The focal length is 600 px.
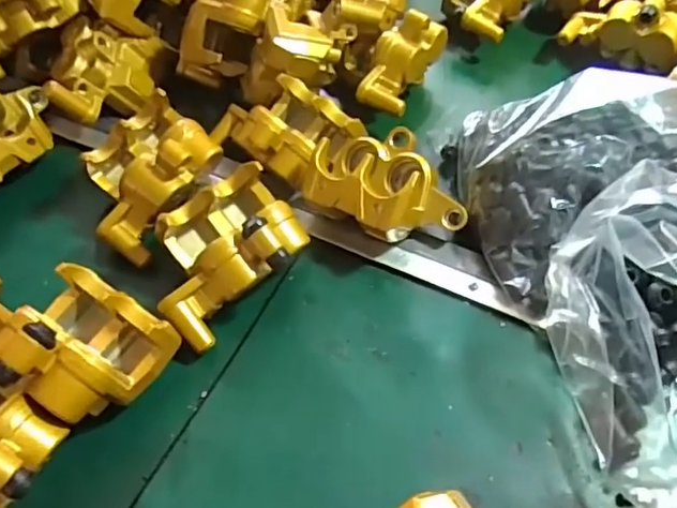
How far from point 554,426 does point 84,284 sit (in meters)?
0.269

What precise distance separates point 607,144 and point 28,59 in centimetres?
44.7

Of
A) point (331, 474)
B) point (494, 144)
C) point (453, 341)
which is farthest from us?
point (494, 144)

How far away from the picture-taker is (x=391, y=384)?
33.6 centimetres

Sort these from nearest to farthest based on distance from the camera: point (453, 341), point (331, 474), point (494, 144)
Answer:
point (331, 474) < point (453, 341) < point (494, 144)

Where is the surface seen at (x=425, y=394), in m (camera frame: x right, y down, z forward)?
(0.048, 0.078, 0.332)

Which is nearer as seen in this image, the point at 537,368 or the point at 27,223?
the point at 537,368

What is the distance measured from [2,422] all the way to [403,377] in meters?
0.199

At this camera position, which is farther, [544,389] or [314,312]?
[314,312]

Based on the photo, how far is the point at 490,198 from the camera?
14.91 inches

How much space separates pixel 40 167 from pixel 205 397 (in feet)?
0.724

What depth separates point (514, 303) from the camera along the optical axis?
0.366 metres

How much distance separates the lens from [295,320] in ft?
1.196

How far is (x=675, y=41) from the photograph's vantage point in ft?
1.543

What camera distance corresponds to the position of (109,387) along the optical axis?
0.998 ft

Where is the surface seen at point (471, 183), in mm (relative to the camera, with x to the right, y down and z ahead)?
(87, -46, 390)

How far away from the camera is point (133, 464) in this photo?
31.4cm

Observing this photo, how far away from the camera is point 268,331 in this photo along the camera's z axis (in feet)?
1.186

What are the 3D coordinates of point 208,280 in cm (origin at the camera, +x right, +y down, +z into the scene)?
(-7.4, 1.5, 34.6)

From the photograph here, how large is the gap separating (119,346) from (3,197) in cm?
15.6

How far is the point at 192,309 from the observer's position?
1.141ft

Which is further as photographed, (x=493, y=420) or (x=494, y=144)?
(x=494, y=144)

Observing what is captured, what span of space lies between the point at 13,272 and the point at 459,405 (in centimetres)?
28.4
